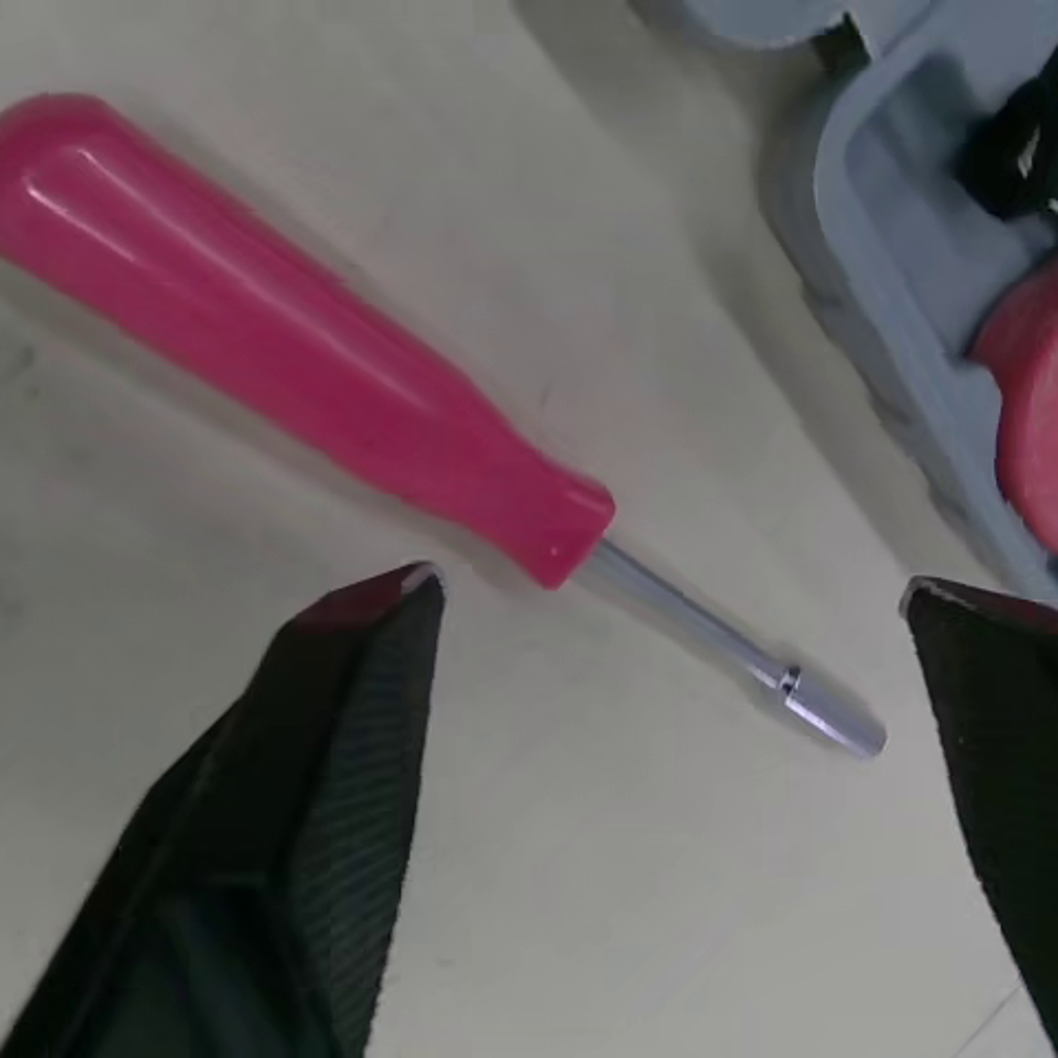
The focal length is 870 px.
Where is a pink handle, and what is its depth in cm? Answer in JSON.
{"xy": [80, 199], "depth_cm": 9.1}
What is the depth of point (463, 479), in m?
0.121
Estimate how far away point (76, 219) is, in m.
0.092
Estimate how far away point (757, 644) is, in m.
0.159
